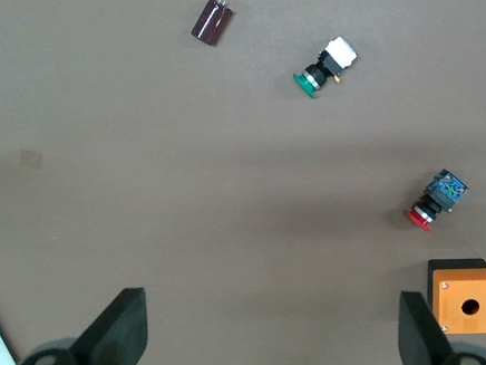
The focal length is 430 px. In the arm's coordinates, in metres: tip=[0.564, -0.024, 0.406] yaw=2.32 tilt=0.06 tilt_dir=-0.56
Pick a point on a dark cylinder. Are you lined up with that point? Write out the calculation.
Dark cylinder: at (216, 13)
Spot straight below the gripper: (312, 147)
Offset right in the image ~ -0.114 m
Offset up in the image ~ 0.169 m
Image right, in the arm's axes = (cos(yaw), sin(yaw)) = (cos(2.32), sin(2.32)) = (-0.681, 0.732)
Image up, in the arm's axes = (-sin(yaw), cos(yaw)) = (-0.732, -0.681)
Move = offset right * image right + offset up * image up = -0.114 * (-0.681, 0.732) + 0.169 * (-0.732, -0.681) = (-0.046, -0.199) m
Goal = tip + move = (0.564, -0.024) + (-0.046, -0.199) = (0.518, -0.223) m
Length of the move = sqrt((-0.046)**2 + (-0.199)**2) = 0.204 m
Lined up (within 0.02 m)? 0.204 >= 0.02, so no
